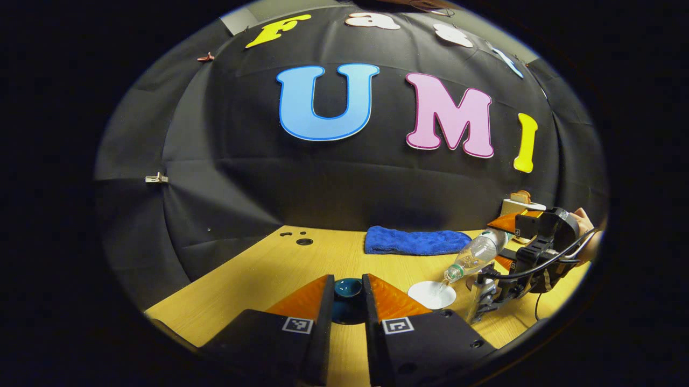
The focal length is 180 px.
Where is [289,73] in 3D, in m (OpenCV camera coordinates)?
(-0.191, -0.456, 0.402)

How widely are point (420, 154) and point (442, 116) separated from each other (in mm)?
174

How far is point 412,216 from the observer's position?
0.591 meters

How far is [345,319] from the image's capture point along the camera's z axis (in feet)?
0.314

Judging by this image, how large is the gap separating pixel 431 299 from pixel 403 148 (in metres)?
0.465

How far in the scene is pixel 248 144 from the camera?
0.502 metres

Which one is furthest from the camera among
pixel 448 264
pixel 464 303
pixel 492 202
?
pixel 492 202

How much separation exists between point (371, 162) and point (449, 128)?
30.0cm

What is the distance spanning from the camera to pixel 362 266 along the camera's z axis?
0.408 m

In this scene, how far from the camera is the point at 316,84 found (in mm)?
429

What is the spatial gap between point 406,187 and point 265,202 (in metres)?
0.513

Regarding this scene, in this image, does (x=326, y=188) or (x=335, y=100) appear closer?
(x=335, y=100)

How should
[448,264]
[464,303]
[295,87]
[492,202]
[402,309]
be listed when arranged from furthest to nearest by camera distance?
[492,202] > [295,87] > [448,264] > [464,303] > [402,309]

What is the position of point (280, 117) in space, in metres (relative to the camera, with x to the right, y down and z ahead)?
(-0.211, -0.280, 0.456)

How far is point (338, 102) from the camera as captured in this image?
45.2cm

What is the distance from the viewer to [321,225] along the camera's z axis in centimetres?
65.2

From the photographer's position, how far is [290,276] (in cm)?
33.8

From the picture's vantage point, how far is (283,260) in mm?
404

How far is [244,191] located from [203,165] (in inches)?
8.46

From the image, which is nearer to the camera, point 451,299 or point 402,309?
point 402,309

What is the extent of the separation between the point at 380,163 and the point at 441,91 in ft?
1.211

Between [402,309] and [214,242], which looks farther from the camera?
[214,242]

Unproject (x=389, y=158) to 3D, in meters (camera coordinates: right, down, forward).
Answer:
(0.127, -0.135, 0.518)
